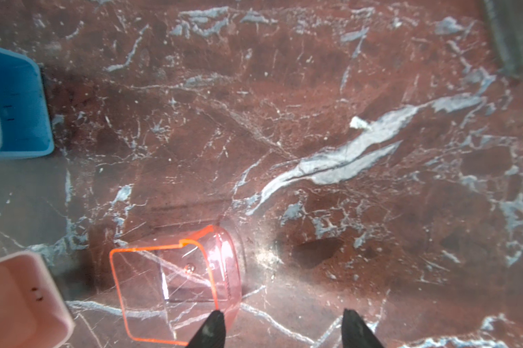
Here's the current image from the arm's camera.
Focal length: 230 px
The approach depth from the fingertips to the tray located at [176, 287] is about 48mm.
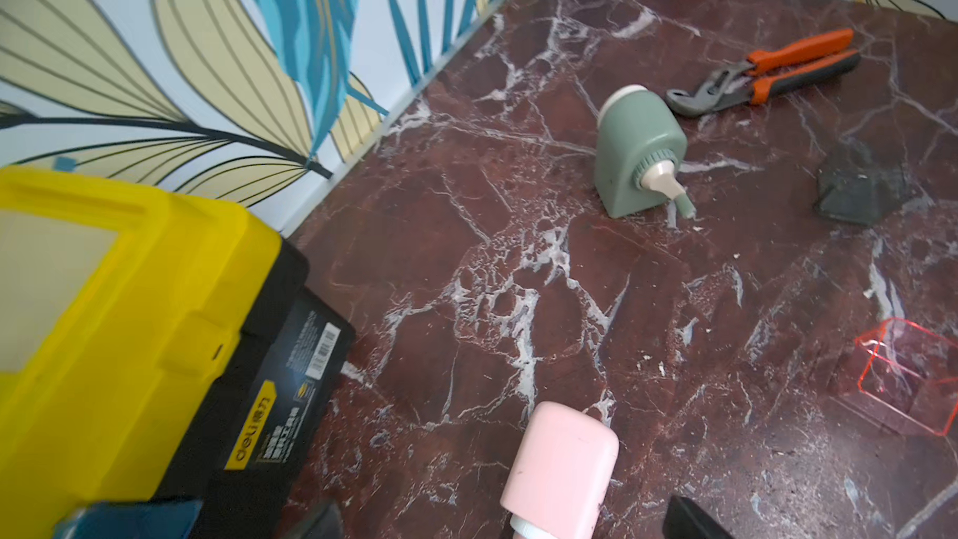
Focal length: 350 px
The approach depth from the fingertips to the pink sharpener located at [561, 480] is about 75mm.
